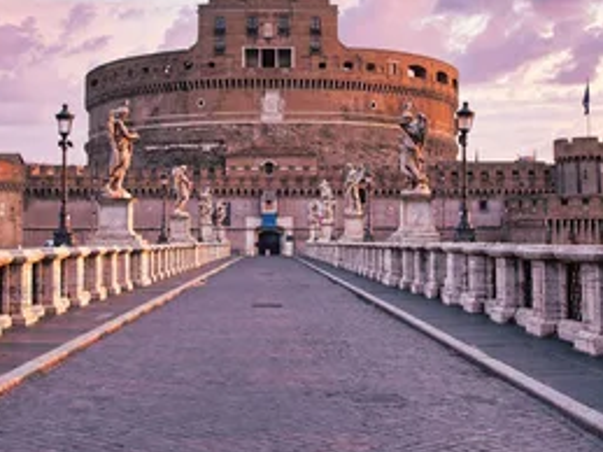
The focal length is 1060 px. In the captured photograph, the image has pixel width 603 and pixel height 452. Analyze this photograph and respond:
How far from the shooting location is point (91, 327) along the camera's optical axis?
44.7ft

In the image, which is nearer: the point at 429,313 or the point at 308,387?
the point at 308,387

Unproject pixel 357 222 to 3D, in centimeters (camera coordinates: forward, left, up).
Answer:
(5013, -262, 19)

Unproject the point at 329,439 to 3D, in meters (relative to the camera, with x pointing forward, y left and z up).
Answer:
(6.65, -0.17, -1.30)

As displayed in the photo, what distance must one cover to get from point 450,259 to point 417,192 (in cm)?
979

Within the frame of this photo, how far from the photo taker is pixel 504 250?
14112mm

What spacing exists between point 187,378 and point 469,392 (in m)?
2.47

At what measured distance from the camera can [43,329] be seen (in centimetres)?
1331

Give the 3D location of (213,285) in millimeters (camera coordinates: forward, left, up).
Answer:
(28555, 2387, -1580)

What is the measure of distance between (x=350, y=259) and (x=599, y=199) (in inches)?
1560

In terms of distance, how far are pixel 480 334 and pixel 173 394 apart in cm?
530

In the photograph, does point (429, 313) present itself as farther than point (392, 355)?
Yes

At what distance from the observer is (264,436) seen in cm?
670

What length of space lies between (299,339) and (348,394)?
183 inches

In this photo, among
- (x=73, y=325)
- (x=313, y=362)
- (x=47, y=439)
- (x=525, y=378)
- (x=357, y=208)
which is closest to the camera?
(x=47, y=439)

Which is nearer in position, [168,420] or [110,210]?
[168,420]

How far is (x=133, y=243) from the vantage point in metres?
26.2

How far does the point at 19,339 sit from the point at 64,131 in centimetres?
2042

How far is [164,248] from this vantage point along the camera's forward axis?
3413cm

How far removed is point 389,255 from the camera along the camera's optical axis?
2741 cm

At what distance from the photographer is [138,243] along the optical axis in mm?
26919

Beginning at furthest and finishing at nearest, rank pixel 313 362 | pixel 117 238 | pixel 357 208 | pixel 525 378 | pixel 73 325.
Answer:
pixel 357 208 → pixel 117 238 → pixel 73 325 → pixel 313 362 → pixel 525 378

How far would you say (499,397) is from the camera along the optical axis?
8.36 meters
